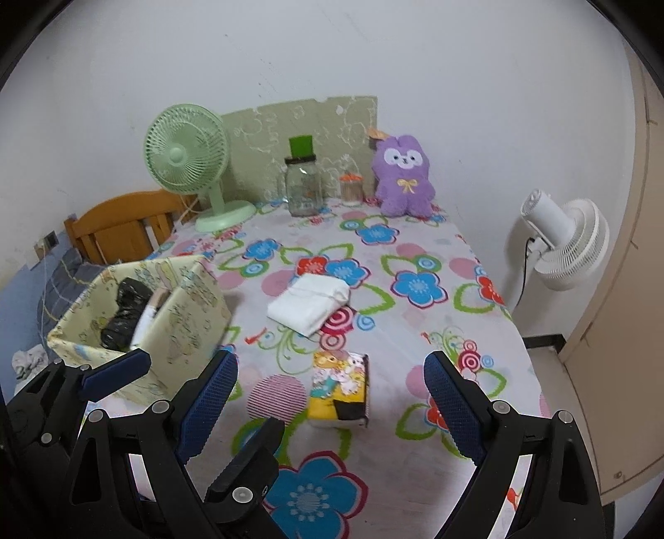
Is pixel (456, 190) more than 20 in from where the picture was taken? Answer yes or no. yes
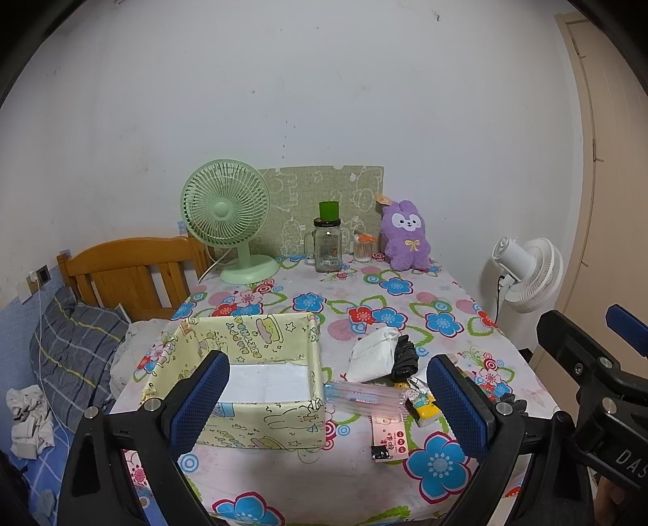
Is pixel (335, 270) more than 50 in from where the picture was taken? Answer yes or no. no
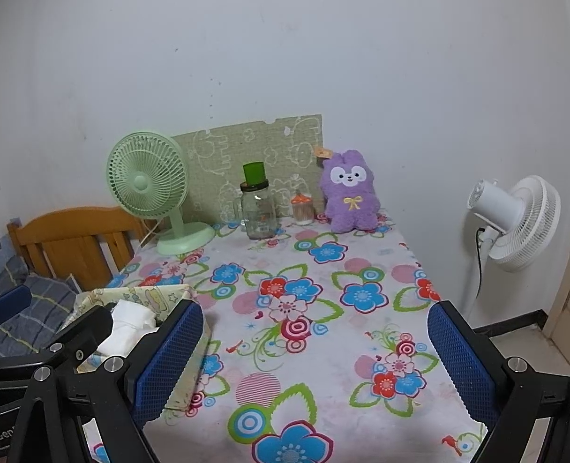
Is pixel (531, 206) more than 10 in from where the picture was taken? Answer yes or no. yes
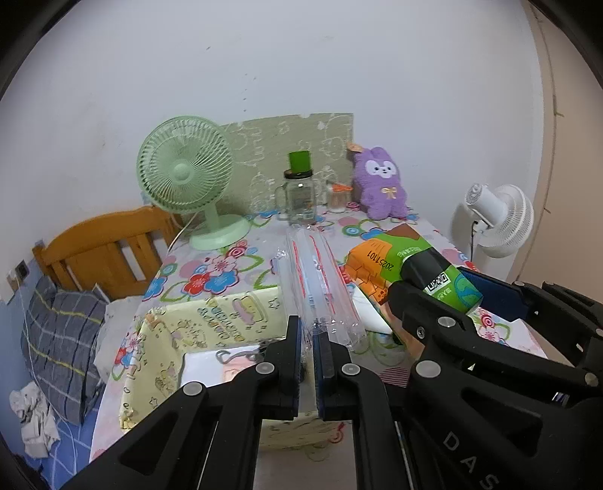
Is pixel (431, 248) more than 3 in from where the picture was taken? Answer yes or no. yes
